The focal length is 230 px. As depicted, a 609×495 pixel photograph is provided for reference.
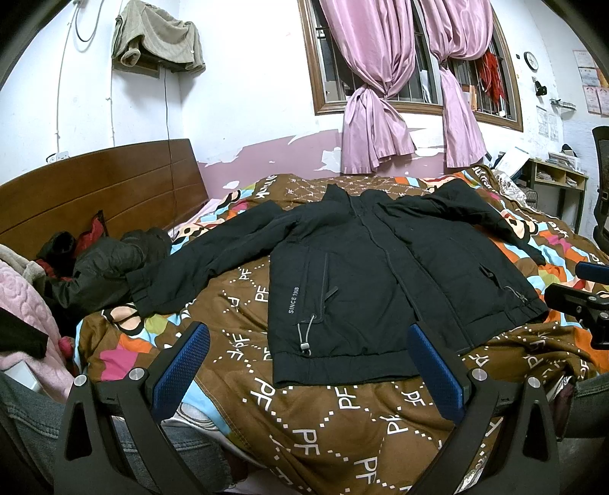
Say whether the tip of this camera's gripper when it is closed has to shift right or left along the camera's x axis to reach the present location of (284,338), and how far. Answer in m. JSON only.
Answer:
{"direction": "left", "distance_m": 0.026}

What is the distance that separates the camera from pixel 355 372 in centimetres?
24.6

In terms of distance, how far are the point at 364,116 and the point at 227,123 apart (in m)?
0.890

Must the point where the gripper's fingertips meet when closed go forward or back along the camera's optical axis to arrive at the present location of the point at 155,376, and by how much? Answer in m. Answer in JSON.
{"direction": "back", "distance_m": 0.067}

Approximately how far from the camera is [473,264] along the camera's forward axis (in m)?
0.354

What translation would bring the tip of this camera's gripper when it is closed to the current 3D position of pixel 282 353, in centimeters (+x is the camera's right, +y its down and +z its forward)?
(-2.7, 7.7, 12.3)

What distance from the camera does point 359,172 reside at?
1378 millimetres

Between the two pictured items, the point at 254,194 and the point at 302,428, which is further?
the point at 254,194

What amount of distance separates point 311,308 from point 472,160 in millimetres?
1633

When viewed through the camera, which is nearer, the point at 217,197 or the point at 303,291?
the point at 303,291

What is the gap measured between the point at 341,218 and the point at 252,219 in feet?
0.771

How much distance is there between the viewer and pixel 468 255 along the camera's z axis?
1.261ft

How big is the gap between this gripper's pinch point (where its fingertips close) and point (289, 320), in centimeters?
17.5

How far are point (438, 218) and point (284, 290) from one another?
1.550 ft

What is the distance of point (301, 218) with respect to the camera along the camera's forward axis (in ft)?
1.801

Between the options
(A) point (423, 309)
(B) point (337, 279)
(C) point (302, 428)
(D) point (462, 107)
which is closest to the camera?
(C) point (302, 428)

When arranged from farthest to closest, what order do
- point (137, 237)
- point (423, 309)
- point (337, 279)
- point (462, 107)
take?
point (462, 107), point (137, 237), point (337, 279), point (423, 309)

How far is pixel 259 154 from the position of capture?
55.75 inches

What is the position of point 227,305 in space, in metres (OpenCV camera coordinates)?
(-0.142, 0.087, 0.398)

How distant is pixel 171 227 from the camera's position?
3.485ft

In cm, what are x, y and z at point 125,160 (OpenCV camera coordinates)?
(-80.4, -42.8, 73.5)

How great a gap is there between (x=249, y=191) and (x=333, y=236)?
2.784 ft

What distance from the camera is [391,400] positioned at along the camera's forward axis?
0.718 ft

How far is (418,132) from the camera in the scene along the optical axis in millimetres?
1263

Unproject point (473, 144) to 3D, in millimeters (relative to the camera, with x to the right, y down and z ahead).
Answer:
(1152, -775, 1159)

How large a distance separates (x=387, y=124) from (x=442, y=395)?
1.521 m

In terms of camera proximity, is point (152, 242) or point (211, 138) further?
point (211, 138)
